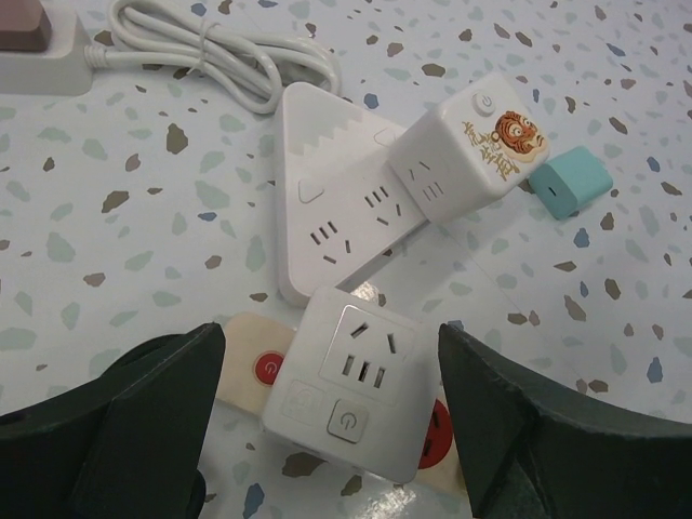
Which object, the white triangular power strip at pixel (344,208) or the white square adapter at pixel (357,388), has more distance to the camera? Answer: The white triangular power strip.
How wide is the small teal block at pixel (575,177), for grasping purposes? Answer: 0.049 meters.
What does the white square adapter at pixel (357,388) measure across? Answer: 0.058 meters.
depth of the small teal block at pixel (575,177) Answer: 0.303 meters.
